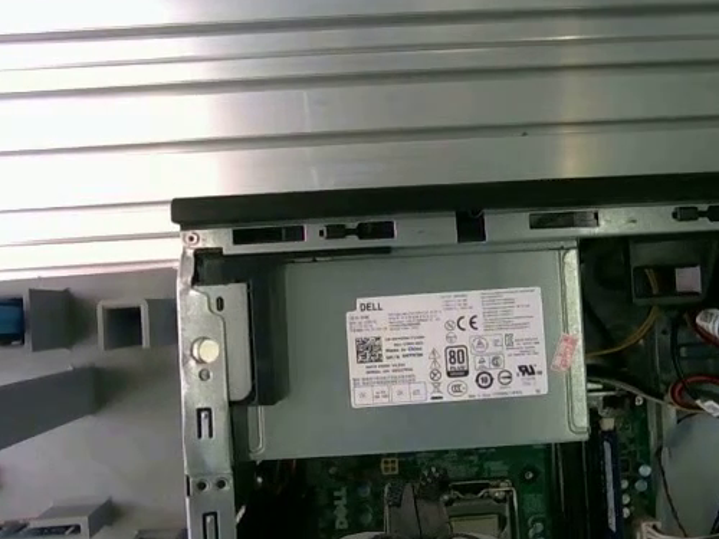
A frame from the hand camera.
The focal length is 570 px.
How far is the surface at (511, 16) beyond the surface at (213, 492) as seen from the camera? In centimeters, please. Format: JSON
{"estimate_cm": 17.9}
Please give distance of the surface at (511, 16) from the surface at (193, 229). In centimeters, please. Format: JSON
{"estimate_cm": 28.5}
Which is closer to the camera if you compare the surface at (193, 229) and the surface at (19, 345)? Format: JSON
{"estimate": "surface at (193, 229)"}
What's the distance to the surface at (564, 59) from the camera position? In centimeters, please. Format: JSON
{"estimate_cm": 38.4}
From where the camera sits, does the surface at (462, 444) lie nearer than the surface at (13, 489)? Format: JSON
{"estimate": true}
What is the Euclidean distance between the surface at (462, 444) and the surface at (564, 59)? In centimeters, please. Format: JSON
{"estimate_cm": 28.6}
